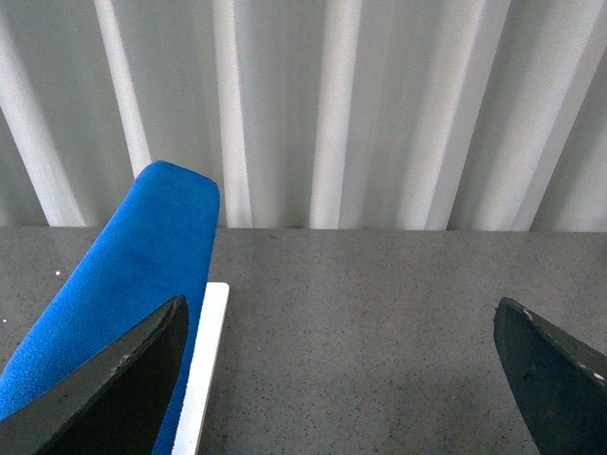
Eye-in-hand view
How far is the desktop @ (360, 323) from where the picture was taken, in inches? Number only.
18.5

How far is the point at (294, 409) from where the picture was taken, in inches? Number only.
14.4

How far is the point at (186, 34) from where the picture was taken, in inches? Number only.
20.3

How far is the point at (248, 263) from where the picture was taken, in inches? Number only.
22.5

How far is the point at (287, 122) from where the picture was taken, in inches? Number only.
22.9

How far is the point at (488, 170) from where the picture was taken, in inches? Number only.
25.4

